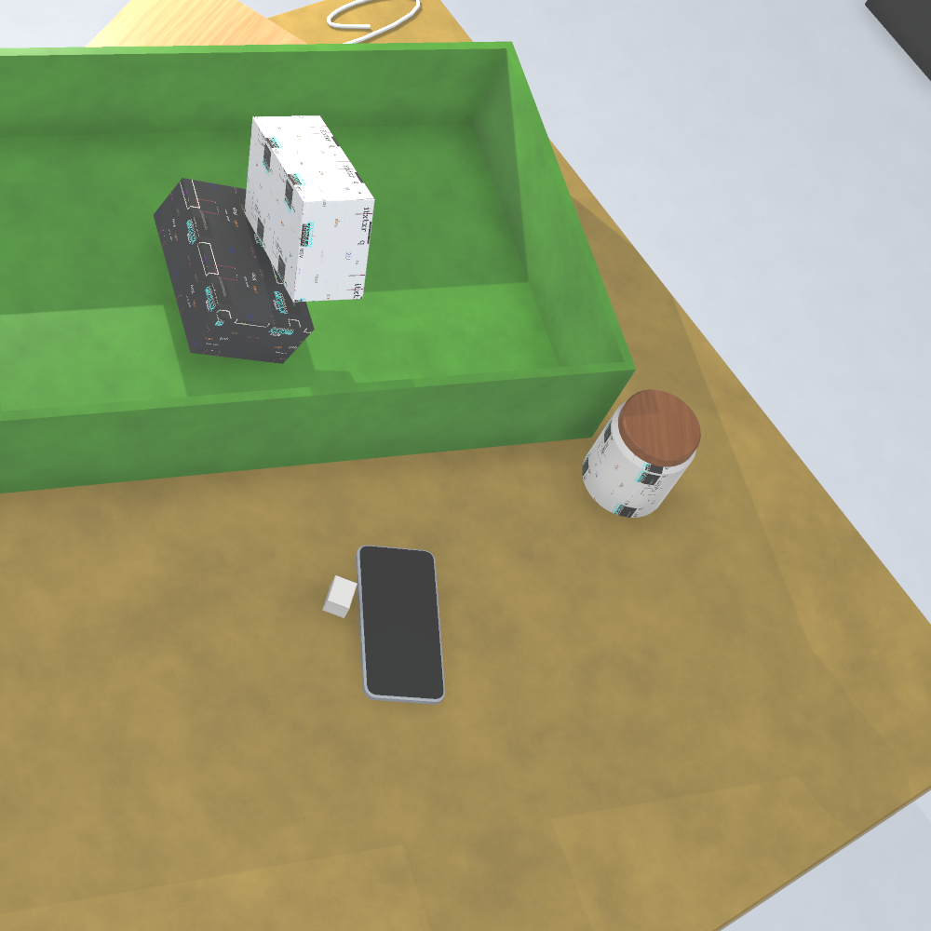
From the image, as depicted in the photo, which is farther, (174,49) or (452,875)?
(174,49)

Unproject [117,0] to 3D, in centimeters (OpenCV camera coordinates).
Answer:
(-52.5, -70.2, 330.4)

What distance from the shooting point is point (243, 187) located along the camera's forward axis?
2163 millimetres

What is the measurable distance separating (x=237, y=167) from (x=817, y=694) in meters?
0.765

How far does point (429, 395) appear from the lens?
1.969 m

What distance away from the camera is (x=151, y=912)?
5.725 feet

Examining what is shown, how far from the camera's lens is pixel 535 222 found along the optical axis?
2184mm

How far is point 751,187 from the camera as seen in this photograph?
3.507 metres

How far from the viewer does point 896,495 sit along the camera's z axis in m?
3.257

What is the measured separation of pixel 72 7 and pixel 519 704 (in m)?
1.716

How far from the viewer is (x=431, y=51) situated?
2.179 meters

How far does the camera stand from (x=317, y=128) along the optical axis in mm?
2004

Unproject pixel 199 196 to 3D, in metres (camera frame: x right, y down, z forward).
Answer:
(-0.247, -0.250, 2.034)

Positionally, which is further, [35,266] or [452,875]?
[35,266]

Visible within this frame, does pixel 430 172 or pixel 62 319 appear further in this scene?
pixel 430 172

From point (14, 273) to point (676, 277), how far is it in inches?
60.01

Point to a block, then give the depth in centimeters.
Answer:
[340,597], 192.8 centimeters

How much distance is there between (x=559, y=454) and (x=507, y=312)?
0.545ft

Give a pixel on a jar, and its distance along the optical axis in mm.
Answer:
[641, 453], 2012 mm
